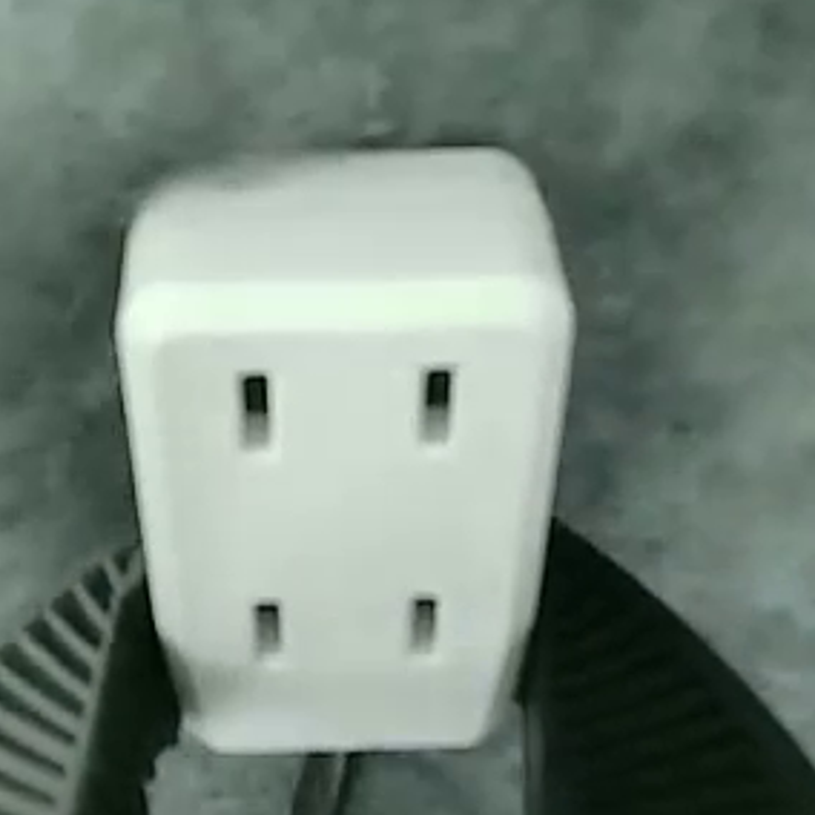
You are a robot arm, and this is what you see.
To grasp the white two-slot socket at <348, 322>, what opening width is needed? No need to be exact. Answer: 3 centimetres.
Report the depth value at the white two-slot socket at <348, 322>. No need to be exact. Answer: 8 centimetres.
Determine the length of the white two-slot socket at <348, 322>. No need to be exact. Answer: 5 centimetres.
